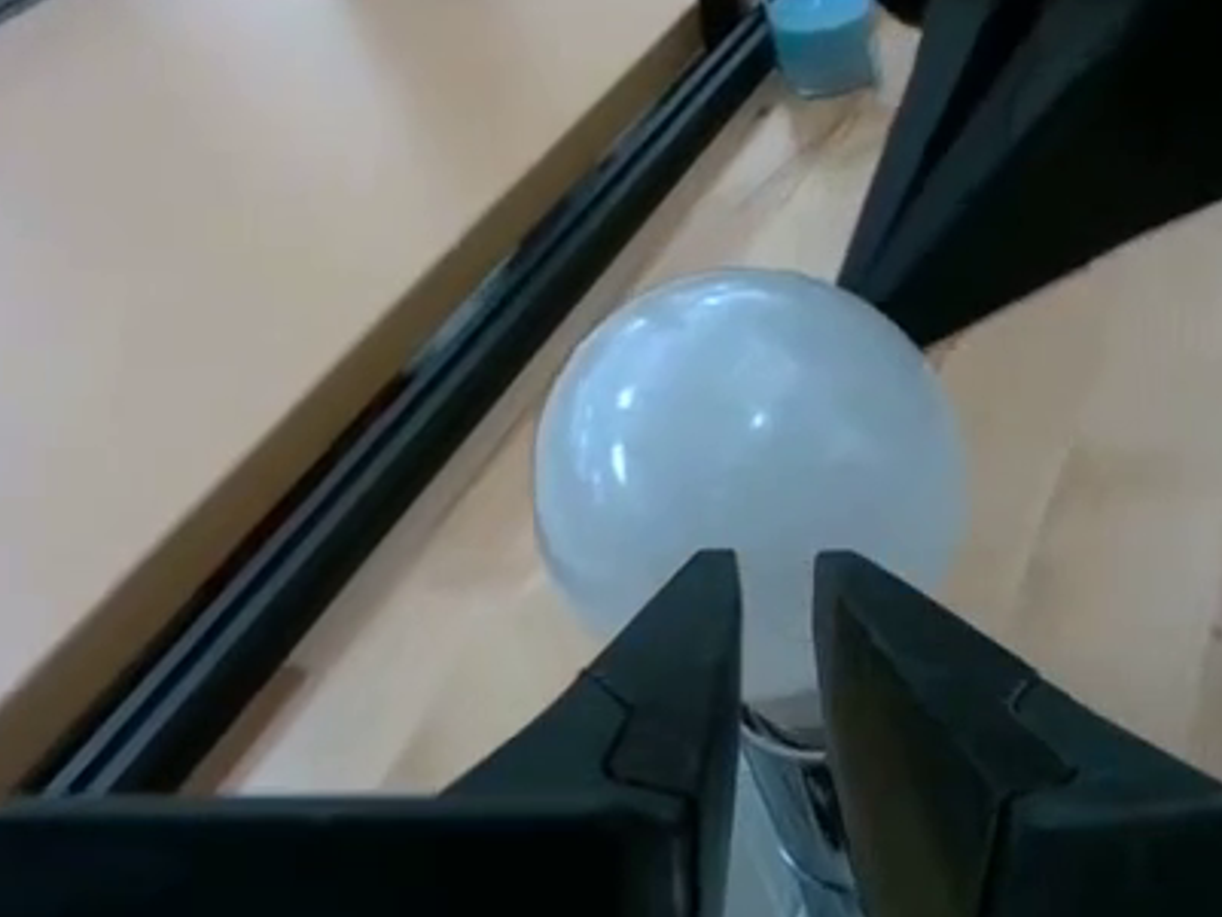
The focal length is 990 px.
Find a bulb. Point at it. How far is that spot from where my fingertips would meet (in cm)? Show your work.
Where the fingertips would meet: pixel (779, 592), depth ≈ 11.0 cm
Bulb: pixel (751, 424), depth ≈ 11.8 cm
Ahead = object depth - fingertip depth = 11.8 - 11.0 = 0.8 cm
Right of the fingertips ≈ -0.3 cm
Down from the fingertips ≈ -1.8 cm
Distance = √(ahead² + right² + down²) = √(0.8² + (-0.3)² + (-1.8)²) = 2.0 cm
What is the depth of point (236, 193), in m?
0.531
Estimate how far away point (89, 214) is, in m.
0.558
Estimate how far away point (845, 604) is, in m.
0.089
